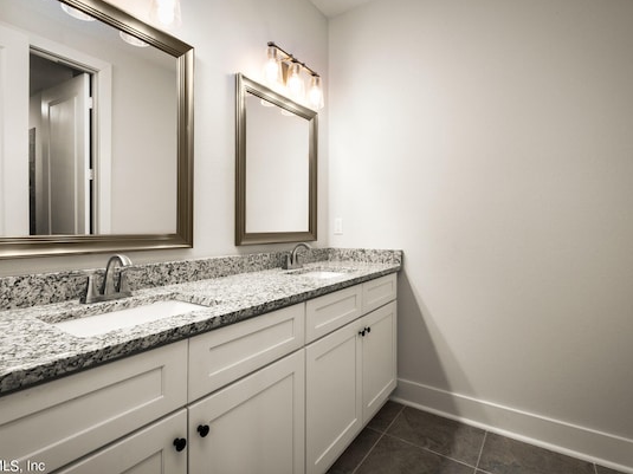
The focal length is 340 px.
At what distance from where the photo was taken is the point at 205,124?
1574 millimetres

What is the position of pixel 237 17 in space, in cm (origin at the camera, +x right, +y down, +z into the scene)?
(-41, -114, 174)

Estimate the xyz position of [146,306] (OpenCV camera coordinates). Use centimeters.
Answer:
(-60, 24, 116)

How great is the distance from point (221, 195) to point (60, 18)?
34.3 inches

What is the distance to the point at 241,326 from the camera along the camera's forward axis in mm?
1004

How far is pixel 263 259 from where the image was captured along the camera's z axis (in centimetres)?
188

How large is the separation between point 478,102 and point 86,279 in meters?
2.10

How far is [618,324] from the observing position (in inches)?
66.4

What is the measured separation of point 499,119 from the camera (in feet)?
6.32

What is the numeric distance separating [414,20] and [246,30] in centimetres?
109

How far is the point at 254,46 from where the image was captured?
6.07 feet

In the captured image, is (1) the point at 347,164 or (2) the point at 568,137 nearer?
(2) the point at 568,137

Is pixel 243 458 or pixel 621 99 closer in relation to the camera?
pixel 243 458

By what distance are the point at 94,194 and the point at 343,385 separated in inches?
50.8

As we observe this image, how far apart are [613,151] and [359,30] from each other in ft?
5.46

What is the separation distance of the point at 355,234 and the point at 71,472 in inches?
78.3

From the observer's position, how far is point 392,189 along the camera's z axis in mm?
2251

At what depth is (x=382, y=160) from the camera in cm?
229

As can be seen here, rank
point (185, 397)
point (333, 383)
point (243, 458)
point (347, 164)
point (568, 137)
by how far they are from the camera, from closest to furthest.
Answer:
point (185, 397), point (243, 458), point (333, 383), point (568, 137), point (347, 164)

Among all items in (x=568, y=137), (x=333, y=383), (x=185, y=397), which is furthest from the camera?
(x=568, y=137)

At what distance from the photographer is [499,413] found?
194cm

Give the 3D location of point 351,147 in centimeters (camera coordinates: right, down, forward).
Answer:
(24, -63, 241)

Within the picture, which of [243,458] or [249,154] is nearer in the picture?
[243,458]
